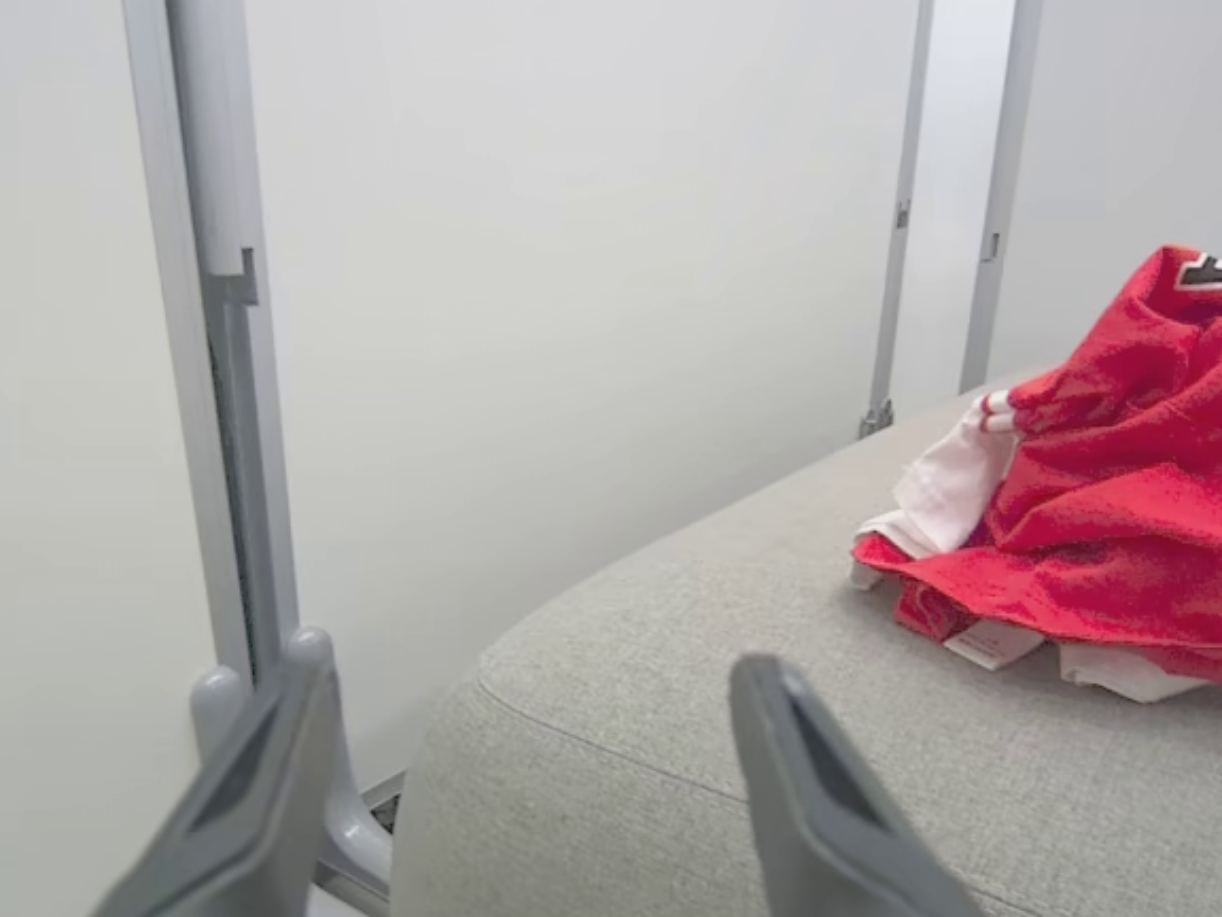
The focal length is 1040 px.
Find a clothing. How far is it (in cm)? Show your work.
Location: (1142, 521)
Opposite edges: (1139, 697), (1148, 259)
Span in the image = √((1148 - 1139)² + (697 - 259)²) = 438 px
Physical span ≈ 16.2 cm
Distance = focal length · physical span / span in the image = 1040 · 16.2 / 438 = 38.5 cm
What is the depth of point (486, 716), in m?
0.469
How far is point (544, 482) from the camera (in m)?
0.934
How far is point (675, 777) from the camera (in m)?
0.401
